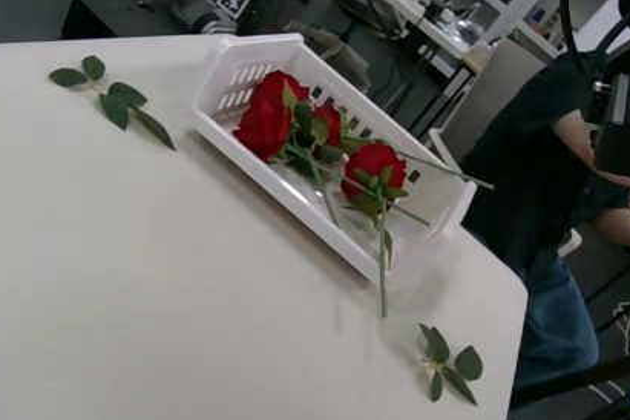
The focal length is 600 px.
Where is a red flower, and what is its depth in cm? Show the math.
Position in the image: (374, 160)
Endpoints: (346, 171), (403, 162)
Size in the image = sqrt((403 - 346)^2 + (171 - 162)^2) = 58 px
Physical size: about 8.1 cm
Distance from the camera = focal length * physical size / size in the image = 600 * 8.1 / 58 = 83.8 cm
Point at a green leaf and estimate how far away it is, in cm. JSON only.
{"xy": [469, 364], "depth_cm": 75.6}
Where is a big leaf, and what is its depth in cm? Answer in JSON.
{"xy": [436, 347], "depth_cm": 73.4}
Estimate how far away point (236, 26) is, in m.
2.226
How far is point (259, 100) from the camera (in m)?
0.789
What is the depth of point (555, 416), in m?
2.553
